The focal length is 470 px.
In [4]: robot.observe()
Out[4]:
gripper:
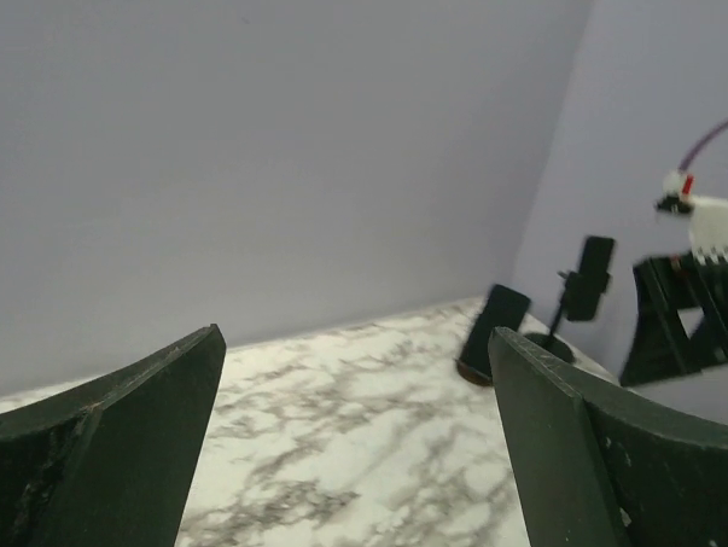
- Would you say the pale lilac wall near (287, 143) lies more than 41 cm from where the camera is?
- yes
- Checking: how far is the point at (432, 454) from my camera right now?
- 64.7 cm
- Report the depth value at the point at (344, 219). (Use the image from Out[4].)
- 79.7 cm
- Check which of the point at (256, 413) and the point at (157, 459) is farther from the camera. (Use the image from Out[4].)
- the point at (256, 413)
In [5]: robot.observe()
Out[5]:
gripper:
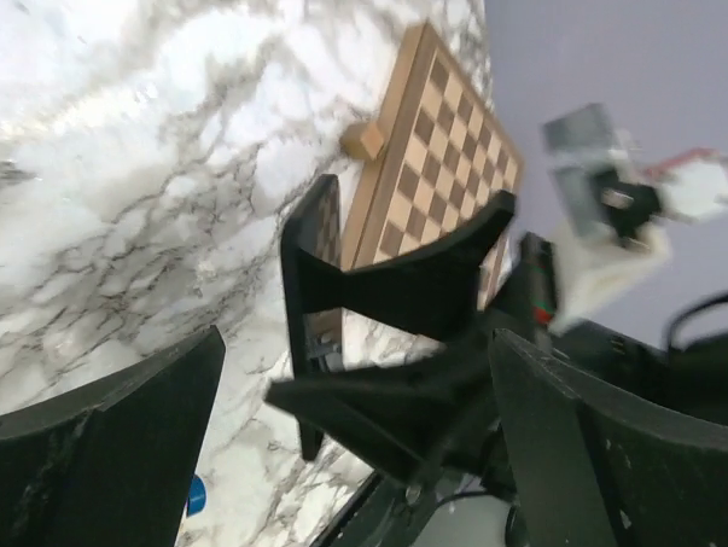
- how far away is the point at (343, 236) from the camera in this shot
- 43.3 cm
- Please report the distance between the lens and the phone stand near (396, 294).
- 26.8 cm
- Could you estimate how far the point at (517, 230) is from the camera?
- 74.3 cm
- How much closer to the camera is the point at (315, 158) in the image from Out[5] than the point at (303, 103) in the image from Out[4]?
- 26.9 cm
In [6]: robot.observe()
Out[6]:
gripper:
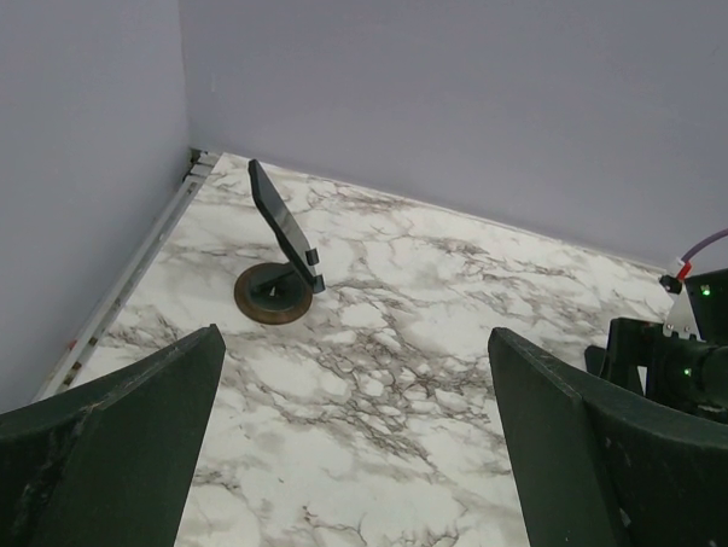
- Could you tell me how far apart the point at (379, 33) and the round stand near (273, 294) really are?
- 35.3 cm
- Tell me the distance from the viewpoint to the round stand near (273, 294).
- 56.8 cm
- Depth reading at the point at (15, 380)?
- 44.1 cm
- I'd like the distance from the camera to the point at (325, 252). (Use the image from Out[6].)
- 64.8 cm
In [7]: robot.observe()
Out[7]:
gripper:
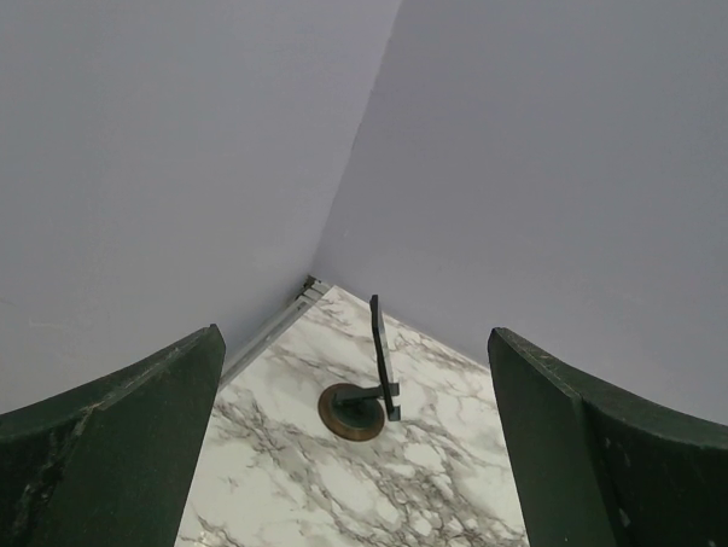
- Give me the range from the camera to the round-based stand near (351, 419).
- 61.5 cm
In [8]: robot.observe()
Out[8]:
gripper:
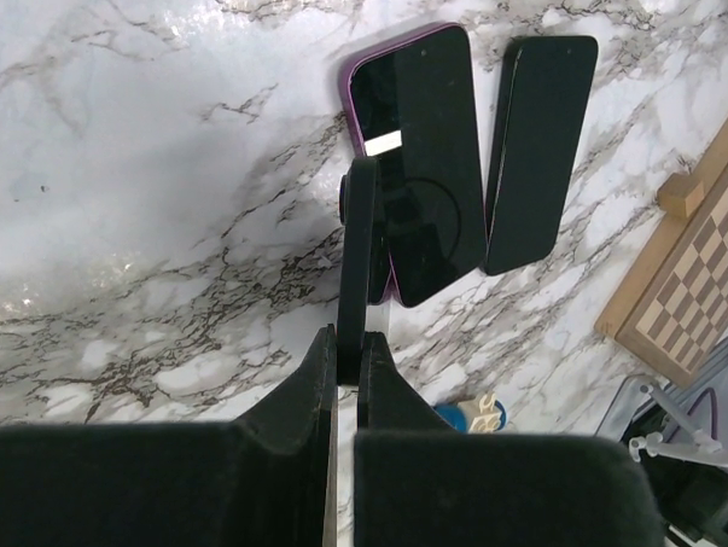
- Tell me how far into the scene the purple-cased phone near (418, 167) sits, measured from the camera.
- 24.4 cm
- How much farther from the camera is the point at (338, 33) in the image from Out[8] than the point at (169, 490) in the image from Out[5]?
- 9.3 cm
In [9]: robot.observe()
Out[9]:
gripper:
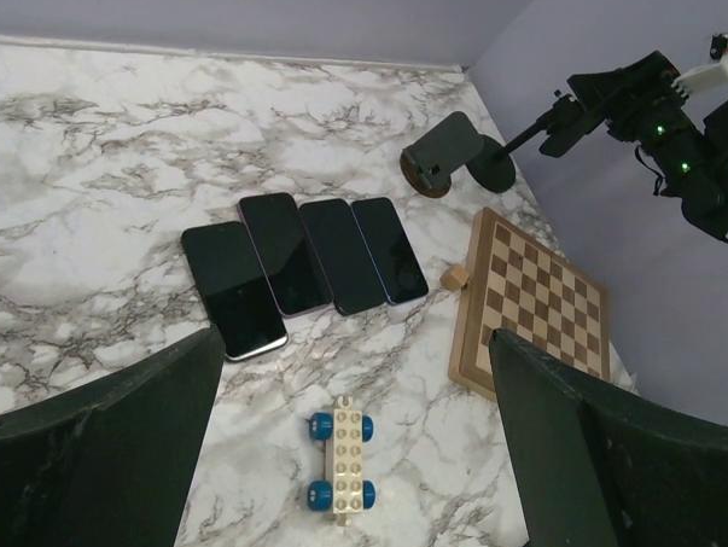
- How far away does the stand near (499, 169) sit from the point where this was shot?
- 82.6 cm
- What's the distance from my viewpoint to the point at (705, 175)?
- 49.9 cm
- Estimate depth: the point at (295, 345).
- 50.6 cm
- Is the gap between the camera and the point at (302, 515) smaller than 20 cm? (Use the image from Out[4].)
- no
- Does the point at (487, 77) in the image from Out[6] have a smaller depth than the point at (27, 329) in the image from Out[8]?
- no
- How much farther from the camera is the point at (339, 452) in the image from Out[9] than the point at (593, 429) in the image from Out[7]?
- 37.3 cm
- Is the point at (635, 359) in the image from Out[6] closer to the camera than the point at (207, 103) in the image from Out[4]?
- yes
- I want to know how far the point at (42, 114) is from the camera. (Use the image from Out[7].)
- 26.5 cm
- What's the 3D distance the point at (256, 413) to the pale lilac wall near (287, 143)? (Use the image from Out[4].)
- 39.0 cm
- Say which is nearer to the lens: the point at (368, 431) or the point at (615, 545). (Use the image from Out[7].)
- the point at (615, 545)
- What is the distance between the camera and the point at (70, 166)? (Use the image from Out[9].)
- 46.3 cm
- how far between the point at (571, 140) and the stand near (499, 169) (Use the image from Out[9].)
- 18.1 cm
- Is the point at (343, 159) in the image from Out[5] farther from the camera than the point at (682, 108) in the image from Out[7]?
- no
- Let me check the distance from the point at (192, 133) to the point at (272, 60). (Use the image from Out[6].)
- 18.7 cm
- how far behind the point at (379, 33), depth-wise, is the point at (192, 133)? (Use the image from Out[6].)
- 14.5 cm
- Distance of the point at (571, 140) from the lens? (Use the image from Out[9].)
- 65.3 cm
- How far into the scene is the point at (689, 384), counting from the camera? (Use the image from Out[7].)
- 71.4 cm
